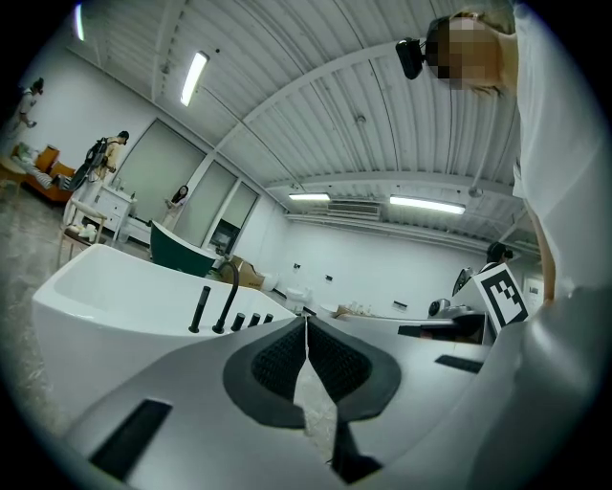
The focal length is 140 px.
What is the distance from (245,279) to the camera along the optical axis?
3.090 metres

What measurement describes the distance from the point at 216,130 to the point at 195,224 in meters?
2.320

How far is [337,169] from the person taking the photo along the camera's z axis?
256.9cm

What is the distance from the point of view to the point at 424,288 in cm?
250.3

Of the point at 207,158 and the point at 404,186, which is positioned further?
the point at 207,158

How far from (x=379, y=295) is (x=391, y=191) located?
2.230m

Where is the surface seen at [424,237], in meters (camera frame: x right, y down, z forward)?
(2.681, -0.184, 2.733)

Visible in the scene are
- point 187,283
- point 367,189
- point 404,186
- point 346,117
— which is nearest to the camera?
point 187,283

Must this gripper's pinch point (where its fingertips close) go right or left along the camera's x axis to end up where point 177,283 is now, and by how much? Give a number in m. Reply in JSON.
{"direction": "left", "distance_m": 0.923}

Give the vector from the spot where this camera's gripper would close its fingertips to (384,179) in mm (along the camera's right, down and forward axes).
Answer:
(1274, -1134, 1938)

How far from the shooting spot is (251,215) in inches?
168.69

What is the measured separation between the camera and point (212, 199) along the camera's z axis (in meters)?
3.350

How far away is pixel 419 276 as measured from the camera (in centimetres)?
264.6

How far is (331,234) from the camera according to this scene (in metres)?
4.206

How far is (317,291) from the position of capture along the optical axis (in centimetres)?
381.2

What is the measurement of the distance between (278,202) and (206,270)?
334.3 centimetres

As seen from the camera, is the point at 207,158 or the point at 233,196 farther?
the point at 233,196

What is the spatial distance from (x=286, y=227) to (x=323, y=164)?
10.282 ft

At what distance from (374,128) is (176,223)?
4.331m

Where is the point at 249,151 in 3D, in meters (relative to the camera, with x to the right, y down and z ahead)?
(-1.328, -2.213, 2.902)

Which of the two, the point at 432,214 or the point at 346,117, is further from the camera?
the point at 432,214

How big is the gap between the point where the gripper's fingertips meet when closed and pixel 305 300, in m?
3.606

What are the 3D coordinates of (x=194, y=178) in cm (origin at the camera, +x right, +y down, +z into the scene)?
(-269.7, -164.0, 280.1)

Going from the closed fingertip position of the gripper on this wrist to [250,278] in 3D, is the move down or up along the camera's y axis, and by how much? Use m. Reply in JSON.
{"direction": "down", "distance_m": 0.693}

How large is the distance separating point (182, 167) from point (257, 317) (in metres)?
3.946

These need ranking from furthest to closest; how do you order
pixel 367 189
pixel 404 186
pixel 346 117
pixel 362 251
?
pixel 362 251 > pixel 367 189 > pixel 404 186 > pixel 346 117

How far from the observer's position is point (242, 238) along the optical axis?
13.738 ft
